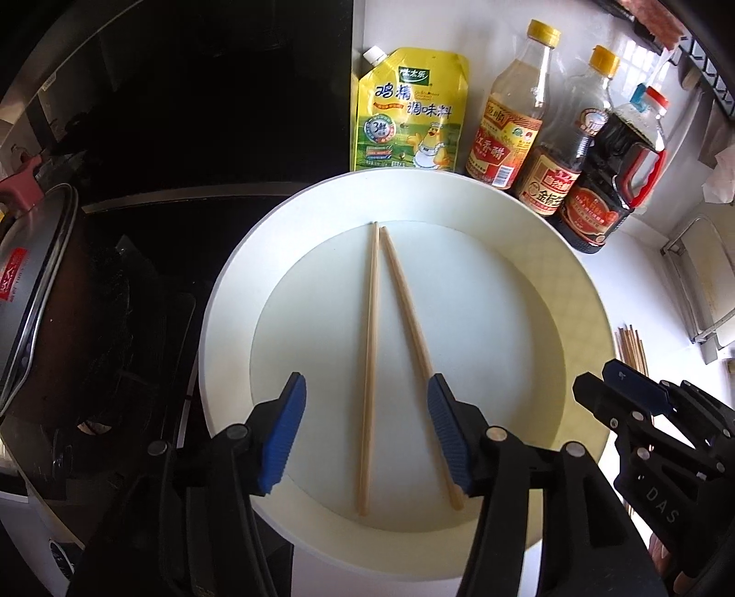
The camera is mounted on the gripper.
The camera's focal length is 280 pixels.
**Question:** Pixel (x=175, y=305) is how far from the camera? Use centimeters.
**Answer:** I'd say 23.1cm.

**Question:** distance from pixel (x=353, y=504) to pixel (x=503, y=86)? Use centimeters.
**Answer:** About 38.3cm apart.

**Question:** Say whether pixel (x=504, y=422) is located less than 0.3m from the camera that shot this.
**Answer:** yes

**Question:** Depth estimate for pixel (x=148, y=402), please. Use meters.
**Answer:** Around 0.147m.

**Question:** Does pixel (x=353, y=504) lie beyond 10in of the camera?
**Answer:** no

